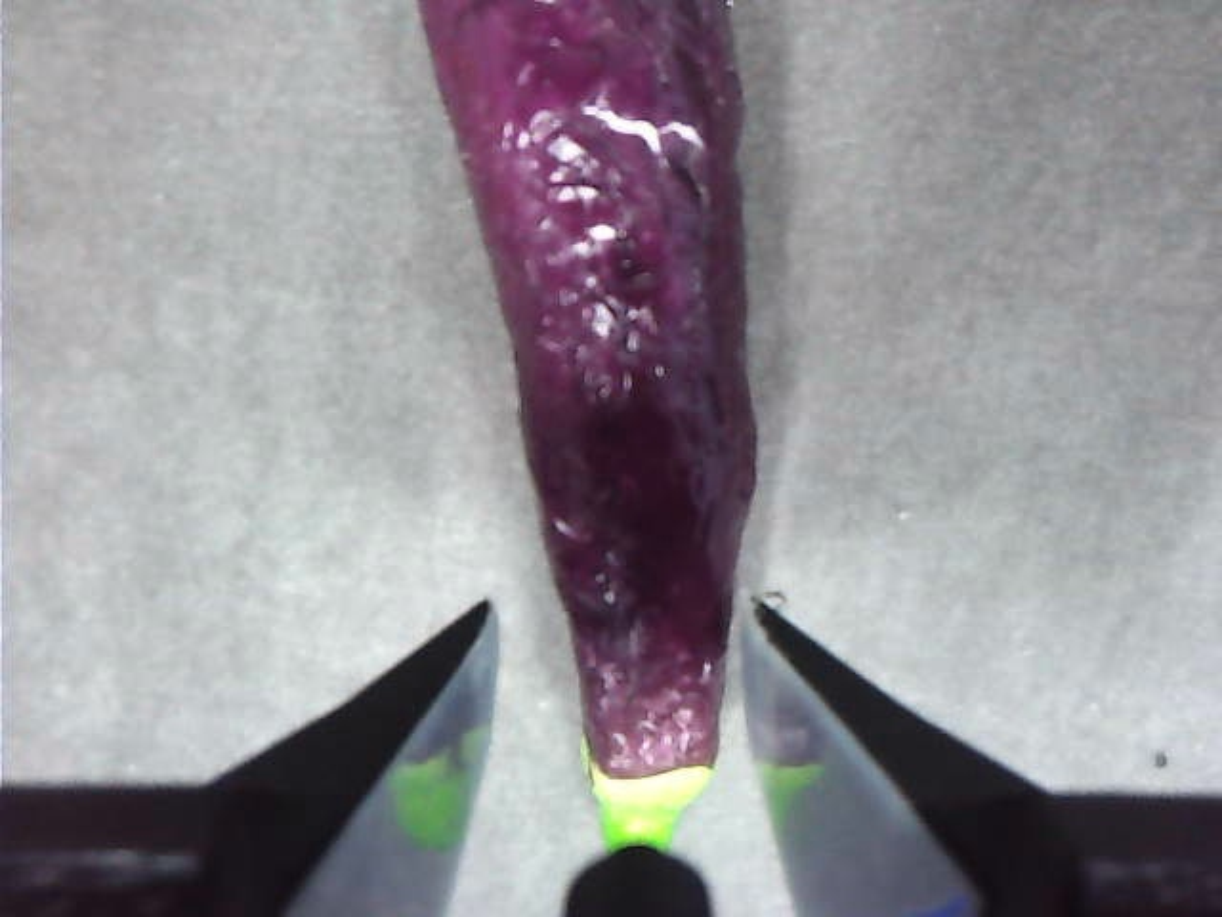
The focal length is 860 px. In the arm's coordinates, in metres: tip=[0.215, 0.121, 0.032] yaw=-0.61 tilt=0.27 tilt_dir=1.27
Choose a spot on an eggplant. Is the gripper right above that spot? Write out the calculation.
Eggplant: pixel (596, 109)
Spot straight below the gripper: (625, 622)
Error right in the picture: about -0.003 m
Error up in the picture: about 0.070 m
Picture right, in the arm's axes = (cos(yaw), sin(yaw)) = (cos(-0.61), sin(-0.61)) = (0.820, -0.573)
Picture up, in the arm's axes = (-sin(yaw), cos(yaw)) = (0.573, 0.820)
Move = error right * picture right + error up * picture up = -0.003 * (0.820, -0.573) + 0.070 * (0.573, 0.820) = (0.038, 0.059) m
New position = tip + move = (0.215, 0.121) + (0.038, 0.059) = (0.253, 0.180) m
Distance to move = sqrt(0.038^2 + 0.059^2) = 0.070 m
Lined up (within 0.02 m)? 0.070 >= 0.02, so no
